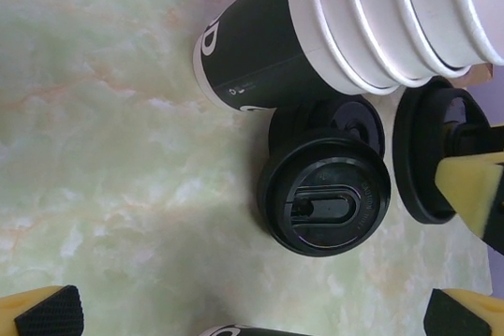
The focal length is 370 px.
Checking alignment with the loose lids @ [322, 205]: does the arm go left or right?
right
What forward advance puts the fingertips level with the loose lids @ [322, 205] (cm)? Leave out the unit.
12.4
